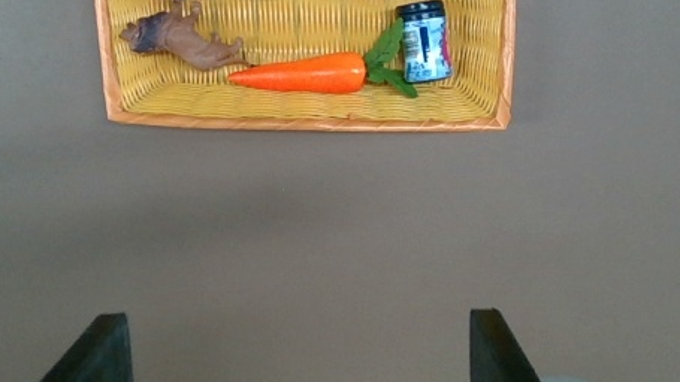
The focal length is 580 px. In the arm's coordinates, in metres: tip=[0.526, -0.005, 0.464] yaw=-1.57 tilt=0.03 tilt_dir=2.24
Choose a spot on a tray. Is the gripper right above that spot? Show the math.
Tray: pixel (307, 120)
Going straight down, the gripper lands at: (335, 113)
Error right in the image ≈ -0.028 m
Error up in the image ≈ -0.006 m
Image right, in the arm's axes = (cos(yaw), sin(yaw)) = (cos(-1.57), sin(-1.57)) = (0.001, -1.000)
Image up, in the arm's axes = (-sin(yaw), cos(yaw)) = (1.000, 0.001)
Move = error right × image right + error up × image up = -0.028 × (0.001, -1.000) + (-0.006) × (1.000, 0.001) = (-0.006, 0.028) m
New position = tip + move = (0.526, -0.005) + (-0.006, 0.028) = (0.520, 0.023) m
Length of the move = √((-0.006)² + 0.028²) = 0.029 m
Lined up (within 0.02 m)? 0.029 ≥ 0.02, so no
